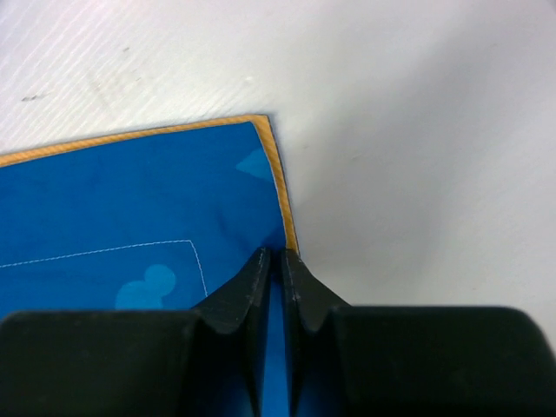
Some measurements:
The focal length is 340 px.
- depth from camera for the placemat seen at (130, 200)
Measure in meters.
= 0.136
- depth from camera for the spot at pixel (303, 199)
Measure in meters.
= 0.144
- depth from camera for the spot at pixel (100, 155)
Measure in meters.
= 0.132
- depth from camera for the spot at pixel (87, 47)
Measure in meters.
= 0.134
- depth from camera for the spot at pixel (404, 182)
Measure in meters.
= 0.140
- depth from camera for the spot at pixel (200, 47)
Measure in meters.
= 0.132
